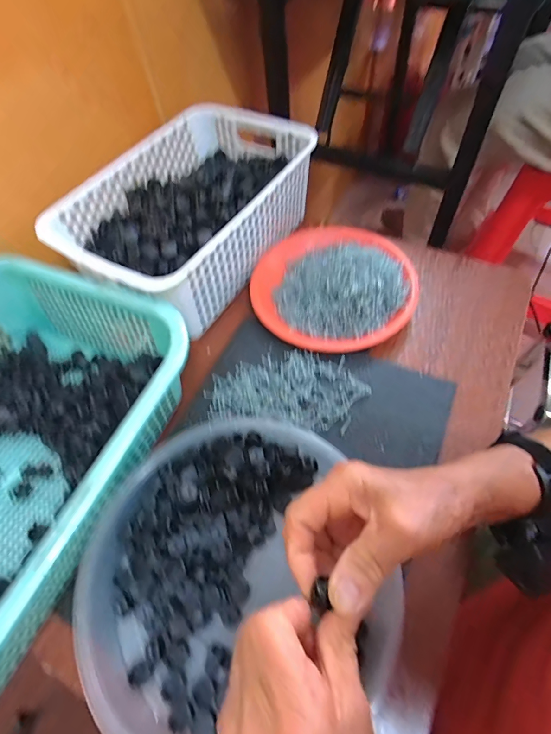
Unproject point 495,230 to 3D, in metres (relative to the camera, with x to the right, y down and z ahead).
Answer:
(0.611, -0.381, 1.021)

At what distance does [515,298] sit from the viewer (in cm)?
44.5

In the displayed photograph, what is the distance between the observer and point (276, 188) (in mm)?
429

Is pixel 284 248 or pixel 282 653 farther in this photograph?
pixel 284 248

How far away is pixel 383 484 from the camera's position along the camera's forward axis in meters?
0.22

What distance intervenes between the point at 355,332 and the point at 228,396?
16.0cm

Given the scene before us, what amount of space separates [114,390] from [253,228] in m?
0.23

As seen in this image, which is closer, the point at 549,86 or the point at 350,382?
the point at 350,382

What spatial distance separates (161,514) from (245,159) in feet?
1.60

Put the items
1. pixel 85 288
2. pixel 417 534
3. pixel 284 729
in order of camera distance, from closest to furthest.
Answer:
pixel 284 729 < pixel 417 534 < pixel 85 288

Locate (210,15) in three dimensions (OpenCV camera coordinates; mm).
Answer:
(-102, -553, 579)

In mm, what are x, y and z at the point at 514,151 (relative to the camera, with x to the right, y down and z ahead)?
(457, -413, 703)

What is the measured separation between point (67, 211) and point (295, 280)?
0.923ft

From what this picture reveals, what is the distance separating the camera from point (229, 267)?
423 millimetres

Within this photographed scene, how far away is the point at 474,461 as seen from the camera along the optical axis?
25.2 centimetres

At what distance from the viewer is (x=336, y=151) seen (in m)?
0.71

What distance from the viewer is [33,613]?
27.7 centimetres

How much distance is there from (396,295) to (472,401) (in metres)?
0.14

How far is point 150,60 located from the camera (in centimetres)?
52.5

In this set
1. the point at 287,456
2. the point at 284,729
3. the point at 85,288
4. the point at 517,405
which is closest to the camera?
the point at 284,729

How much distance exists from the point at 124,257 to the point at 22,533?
0.30m

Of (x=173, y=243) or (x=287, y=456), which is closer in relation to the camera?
(x=287, y=456)

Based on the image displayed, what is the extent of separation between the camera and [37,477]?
0.37m
